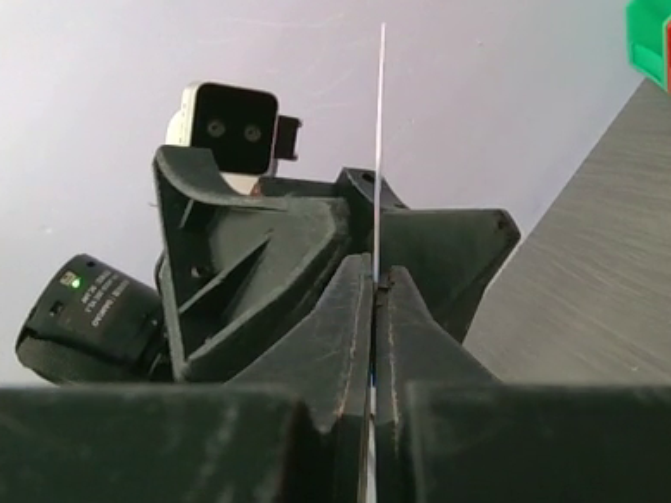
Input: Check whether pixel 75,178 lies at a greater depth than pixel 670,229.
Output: Yes.
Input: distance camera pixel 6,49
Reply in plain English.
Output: About 67.2 cm from the camera.
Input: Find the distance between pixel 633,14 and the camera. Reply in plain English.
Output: 65.5 cm.
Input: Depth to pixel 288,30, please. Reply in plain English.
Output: Close to 70.8 cm.
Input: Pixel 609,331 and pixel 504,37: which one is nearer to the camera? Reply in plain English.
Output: Pixel 609,331 is nearer the lens.
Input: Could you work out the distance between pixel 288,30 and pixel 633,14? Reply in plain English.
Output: Just about 36.0 cm.
